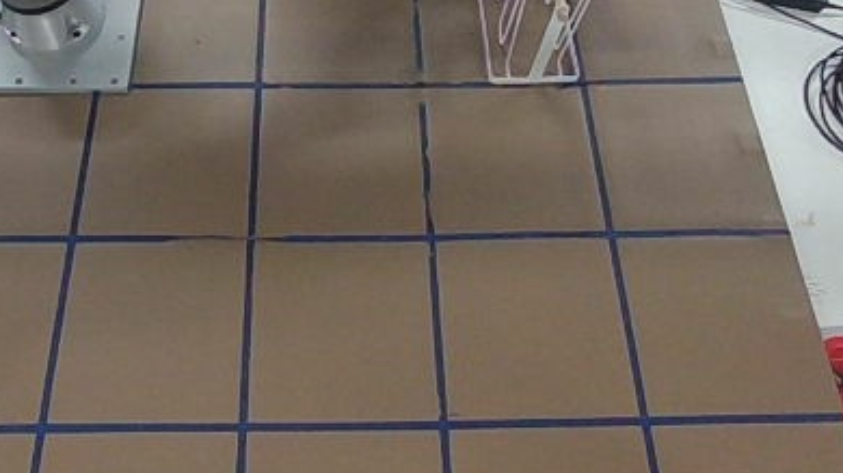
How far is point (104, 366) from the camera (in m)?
0.982
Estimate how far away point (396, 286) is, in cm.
102.8
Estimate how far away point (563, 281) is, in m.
1.030
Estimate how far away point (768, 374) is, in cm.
96.7
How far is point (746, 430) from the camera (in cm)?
93.4
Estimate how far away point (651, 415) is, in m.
0.946
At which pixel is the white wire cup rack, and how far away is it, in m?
(524, 44), 1.197 m
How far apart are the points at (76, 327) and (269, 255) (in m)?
0.256
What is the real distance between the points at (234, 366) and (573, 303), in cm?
43.3
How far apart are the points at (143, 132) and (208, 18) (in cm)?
21.6
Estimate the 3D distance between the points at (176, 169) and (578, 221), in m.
0.553
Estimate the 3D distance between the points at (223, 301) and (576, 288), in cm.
45.2
